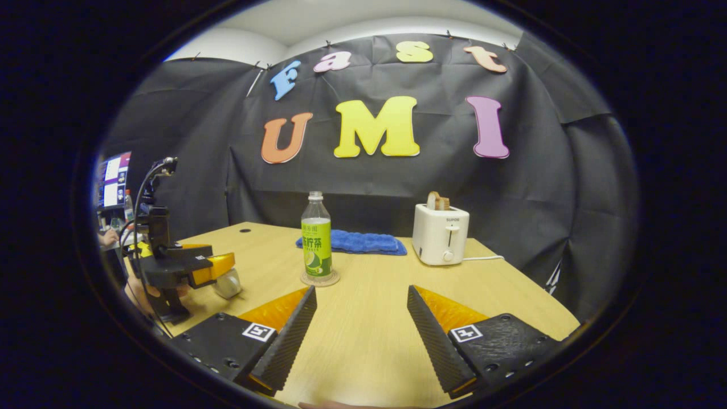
Q1. So how far away from us is point 211,224 in this picture? Give it in cm. Number only.
A1. 87.0

Q2. How much distance separates the camera from point 412,101? Give it in cm. Number only.
A2. 63.2

Q3. When you look at this photo, can you tell me which of the two, point 302,201 or point 373,265, is positioned farther away from the camera that took it?
A3. point 302,201

Q4. What's the z-distance of point 380,291 from the camera? Give it in cm. Number only.
A4. 33.8

Q5. how far away is point 401,320 from the camera in this shot
Give it in cm. Number only.
A5. 23.7

Q6. Please report the distance between the lens and point 425,221. Give it in cm. Number only.
A6. 45.9

Q7. How much distance lies between point 412,101 and point 380,291, point to point? Give it in cm. Number only.
A7. 76.7

